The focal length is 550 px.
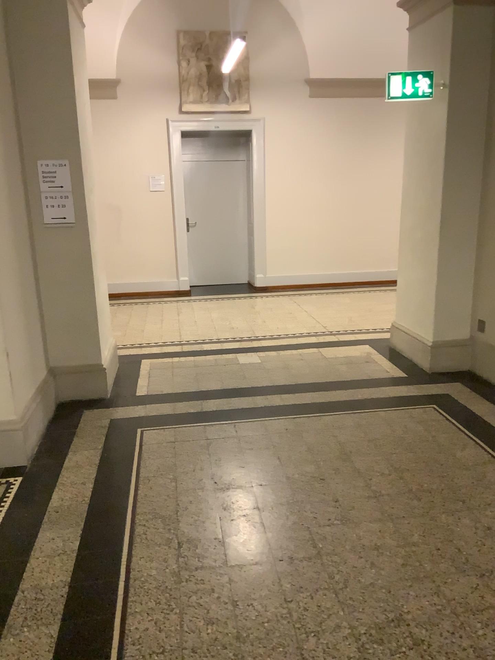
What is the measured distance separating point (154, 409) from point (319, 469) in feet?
4.55

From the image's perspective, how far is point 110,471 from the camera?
307 cm

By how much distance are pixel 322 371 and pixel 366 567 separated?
7.96 feet

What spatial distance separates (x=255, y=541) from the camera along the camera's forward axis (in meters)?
2.45

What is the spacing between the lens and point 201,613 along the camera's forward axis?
2049 mm

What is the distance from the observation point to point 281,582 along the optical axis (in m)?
2.20

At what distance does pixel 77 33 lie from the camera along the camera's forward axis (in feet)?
12.3

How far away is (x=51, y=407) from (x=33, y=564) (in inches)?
65.6

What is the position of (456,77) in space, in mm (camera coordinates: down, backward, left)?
(-1848, -4121, -1581)

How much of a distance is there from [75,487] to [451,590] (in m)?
1.89

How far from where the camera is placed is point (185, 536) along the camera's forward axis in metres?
2.49

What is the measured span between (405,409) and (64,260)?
2.63 meters

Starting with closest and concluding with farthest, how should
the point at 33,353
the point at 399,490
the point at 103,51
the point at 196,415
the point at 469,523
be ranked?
1. the point at 469,523
2. the point at 399,490
3. the point at 33,353
4. the point at 196,415
5. the point at 103,51

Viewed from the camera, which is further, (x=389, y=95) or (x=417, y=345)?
(x=417, y=345)

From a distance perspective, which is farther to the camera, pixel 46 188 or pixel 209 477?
pixel 46 188

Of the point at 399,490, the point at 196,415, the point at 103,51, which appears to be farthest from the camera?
the point at 103,51

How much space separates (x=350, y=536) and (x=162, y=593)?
0.87 m

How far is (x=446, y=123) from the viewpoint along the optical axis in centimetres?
421

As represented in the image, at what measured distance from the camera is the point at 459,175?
425 centimetres

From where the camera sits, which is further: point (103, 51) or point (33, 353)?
point (103, 51)

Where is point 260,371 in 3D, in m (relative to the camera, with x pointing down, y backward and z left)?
(0.41, -4.65, -0.12)

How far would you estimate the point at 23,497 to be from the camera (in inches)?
111

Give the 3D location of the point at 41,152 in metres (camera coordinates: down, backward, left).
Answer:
(-1.14, -3.66, 1.37)
